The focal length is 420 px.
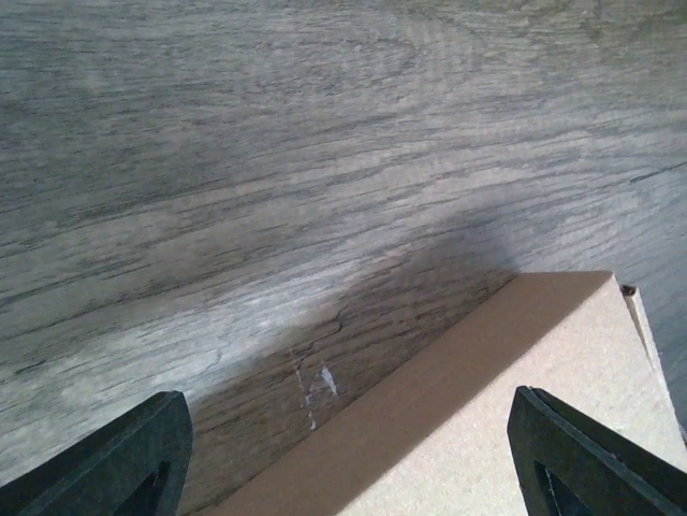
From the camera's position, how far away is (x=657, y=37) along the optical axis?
22.2 cm

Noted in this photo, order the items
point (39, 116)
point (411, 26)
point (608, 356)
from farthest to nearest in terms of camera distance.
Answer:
point (411, 26) → point (608, 356) → point (39, 116)

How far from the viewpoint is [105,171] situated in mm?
126

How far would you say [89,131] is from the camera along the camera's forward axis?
0.124 metres

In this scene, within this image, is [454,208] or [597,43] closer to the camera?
[454,208]

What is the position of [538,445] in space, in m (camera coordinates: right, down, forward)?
(0.037, 0.036, 0.081)

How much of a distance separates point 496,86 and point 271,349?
145 millimetres

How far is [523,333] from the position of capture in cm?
14.1

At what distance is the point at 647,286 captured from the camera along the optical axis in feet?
0.759

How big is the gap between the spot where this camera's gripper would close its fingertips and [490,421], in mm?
53

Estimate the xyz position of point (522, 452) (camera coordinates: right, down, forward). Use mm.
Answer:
(37, 41, 89)

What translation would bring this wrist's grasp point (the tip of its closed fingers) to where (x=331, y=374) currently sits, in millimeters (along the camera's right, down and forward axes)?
(-7, 8, 64)

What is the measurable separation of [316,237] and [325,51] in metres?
0.067

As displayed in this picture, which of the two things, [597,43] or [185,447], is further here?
[597,43]

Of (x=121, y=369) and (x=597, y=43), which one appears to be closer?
(x=121, y=369)

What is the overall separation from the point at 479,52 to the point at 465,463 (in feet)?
0.524

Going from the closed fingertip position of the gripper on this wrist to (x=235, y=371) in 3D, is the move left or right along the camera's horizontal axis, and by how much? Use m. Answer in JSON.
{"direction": "left", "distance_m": 0.039}

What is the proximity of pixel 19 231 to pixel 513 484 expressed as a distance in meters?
0.166

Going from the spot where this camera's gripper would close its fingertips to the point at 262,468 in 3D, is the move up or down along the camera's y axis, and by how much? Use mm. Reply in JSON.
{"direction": "down", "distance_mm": 40}

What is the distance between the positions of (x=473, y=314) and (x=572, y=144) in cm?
9.9

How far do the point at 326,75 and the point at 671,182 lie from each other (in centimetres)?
20.8

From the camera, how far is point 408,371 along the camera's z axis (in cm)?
16.2

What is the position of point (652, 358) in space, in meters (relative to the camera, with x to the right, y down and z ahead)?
(0.113, 0.036, 0.154)

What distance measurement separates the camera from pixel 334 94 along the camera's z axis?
15.3 centimetres

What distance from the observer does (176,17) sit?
0.431 feet

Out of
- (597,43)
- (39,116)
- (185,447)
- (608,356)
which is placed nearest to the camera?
(185,447)

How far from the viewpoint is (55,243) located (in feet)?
0.401
